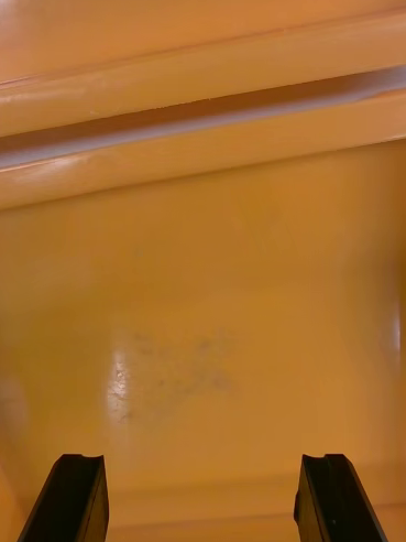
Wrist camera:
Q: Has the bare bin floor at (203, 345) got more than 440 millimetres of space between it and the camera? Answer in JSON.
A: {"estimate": false}
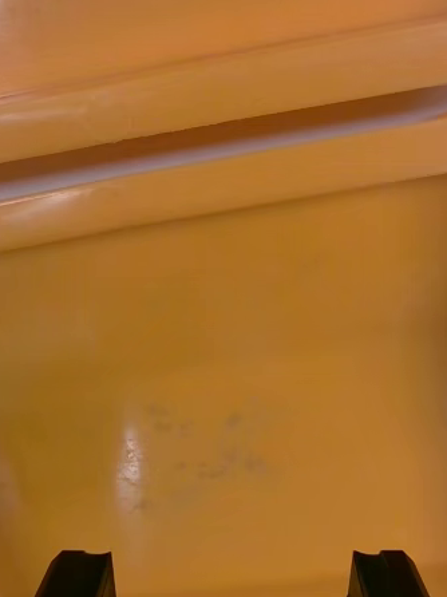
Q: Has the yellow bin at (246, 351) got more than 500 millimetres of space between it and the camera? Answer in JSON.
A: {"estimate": false}
